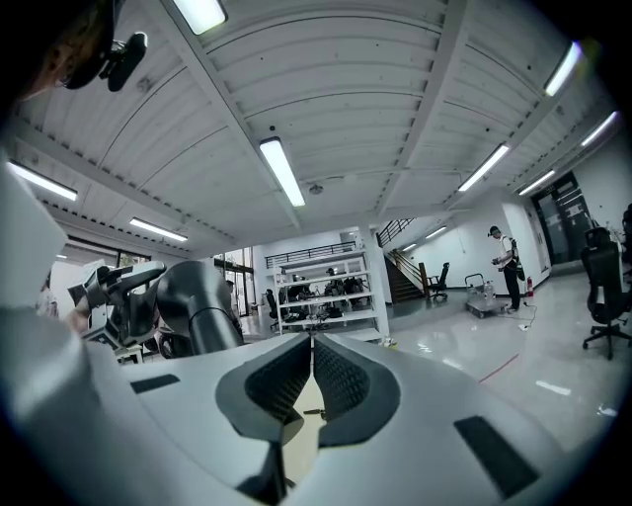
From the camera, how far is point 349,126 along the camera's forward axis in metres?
1.37

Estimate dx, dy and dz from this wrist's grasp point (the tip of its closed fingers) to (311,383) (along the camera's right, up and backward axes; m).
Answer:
(0.007, -0.600, -0.546)

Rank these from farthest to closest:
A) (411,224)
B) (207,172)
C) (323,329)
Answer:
(411,224)
(323,329)
(207,172)

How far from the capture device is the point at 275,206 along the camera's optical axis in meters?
2.83

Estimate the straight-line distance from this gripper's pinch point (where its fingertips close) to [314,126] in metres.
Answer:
1.98

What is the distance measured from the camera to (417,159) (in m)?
1.88

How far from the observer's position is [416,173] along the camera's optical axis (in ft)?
7.26

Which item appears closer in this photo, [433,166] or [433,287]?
[433,166]

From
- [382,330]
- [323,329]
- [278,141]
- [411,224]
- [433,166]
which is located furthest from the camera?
[411,224]

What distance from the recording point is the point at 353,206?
128.85 inches

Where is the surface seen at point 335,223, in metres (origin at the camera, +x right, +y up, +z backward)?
(0.590, 0.878, -3.682)

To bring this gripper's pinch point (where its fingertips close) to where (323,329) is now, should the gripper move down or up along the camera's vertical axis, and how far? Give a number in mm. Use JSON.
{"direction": "down", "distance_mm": 1660}

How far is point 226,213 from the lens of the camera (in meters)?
2.73

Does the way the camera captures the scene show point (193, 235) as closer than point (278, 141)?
No

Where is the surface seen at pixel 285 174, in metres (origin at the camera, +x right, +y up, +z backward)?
(-0.298, 0.976, -1.590)

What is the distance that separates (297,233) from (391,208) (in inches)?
98.57

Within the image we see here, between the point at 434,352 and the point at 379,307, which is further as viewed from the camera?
the point at 379,307

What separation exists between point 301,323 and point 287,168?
262.9 centimetres

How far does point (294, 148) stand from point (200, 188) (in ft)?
5.08

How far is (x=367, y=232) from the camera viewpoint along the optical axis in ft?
10.57

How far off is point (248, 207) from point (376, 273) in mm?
2927

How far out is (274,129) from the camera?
131.8 cm

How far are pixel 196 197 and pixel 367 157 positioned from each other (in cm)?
278.6

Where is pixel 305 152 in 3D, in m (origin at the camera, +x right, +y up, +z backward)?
(-0.078, 1.380, -1.714)

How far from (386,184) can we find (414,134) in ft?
3.94

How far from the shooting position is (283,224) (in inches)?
145.44

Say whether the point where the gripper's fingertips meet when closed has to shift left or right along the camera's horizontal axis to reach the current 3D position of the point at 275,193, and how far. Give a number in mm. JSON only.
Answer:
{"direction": "left", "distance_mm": 553}
